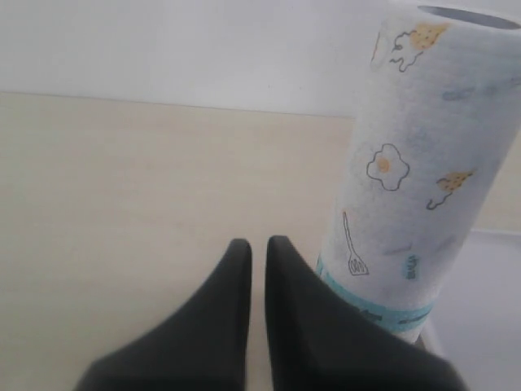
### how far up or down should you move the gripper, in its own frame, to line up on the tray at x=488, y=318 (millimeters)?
Down by 159 mm

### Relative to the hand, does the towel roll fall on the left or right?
Right

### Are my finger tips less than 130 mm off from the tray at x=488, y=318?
No

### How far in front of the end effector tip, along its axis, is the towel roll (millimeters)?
88 mm

